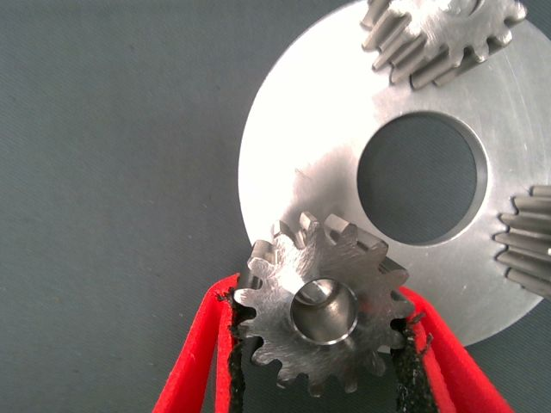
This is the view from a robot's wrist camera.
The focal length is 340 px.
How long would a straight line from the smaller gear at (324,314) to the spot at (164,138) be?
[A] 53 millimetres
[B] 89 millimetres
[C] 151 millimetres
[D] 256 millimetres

B

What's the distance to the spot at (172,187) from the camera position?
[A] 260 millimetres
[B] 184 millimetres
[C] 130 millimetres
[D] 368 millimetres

C

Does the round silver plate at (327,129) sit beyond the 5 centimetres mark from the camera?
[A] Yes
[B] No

A

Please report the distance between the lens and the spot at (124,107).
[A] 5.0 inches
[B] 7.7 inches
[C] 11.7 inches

A

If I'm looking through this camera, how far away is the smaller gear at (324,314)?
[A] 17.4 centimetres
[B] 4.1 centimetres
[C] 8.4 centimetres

C

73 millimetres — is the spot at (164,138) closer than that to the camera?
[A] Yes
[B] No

B

